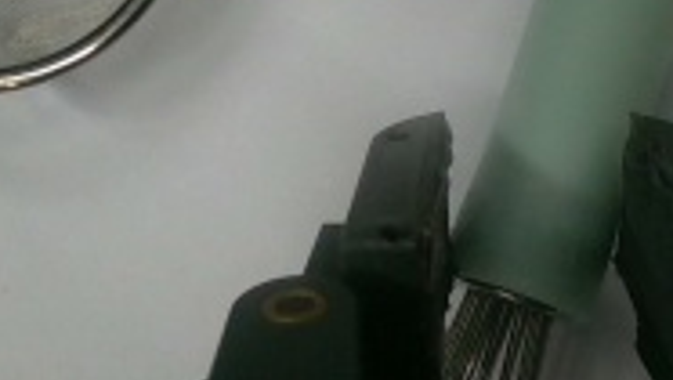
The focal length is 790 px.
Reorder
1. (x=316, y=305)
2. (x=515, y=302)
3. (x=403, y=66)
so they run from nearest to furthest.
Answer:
(x=316, y=305) < (x=515, y=302) < (x=403, y=66)

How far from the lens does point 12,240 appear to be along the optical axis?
163 millimetres

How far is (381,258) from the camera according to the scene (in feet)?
0.249

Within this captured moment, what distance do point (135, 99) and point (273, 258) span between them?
44 millimetres

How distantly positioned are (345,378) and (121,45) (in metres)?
0.117

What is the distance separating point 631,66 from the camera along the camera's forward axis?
9.2 centimetres

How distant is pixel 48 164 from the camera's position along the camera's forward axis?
0.538 ft

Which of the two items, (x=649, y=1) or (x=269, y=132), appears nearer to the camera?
(x=649, y=1)

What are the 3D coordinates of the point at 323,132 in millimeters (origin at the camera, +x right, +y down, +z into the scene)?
(-2, -11, 144)

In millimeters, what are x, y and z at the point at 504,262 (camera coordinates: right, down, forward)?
(20, 8, 91)

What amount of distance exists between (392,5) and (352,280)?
0.081 meters

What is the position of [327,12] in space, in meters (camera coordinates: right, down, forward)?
(-0.001, -0.033, 0.149)

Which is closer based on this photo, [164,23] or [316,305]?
[316,305]

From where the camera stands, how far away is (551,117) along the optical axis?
0.303ft

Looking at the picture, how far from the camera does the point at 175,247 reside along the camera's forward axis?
15.1 cm

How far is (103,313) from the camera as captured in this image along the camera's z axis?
15.3 centimetres

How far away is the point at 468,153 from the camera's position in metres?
0.134

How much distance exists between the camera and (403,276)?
76 millimetres

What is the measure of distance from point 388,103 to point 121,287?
6.0 cm

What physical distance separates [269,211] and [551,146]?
0.216 feet

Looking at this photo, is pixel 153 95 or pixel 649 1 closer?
pixel 649 1

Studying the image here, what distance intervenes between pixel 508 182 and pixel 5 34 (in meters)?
0.124

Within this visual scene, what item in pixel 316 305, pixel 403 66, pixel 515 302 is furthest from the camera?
pixel 403 66
